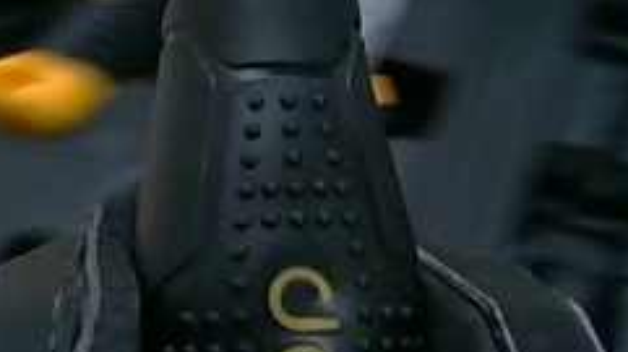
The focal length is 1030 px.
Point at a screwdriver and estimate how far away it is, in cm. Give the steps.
Location: (277, 256)
Edges: (137, 222), (406, 213)
Size in pixels = √((406 − 137)² + (222 − 213)²) = 269 px
Physical size ≈ 2.1 cm
Distance = focal length × physical size ÷ size in pixels = 1030 × 2.1 ÷ 269 = 8.0 cm
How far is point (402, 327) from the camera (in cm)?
7.8
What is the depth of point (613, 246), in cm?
25.1
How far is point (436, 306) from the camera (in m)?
0.080
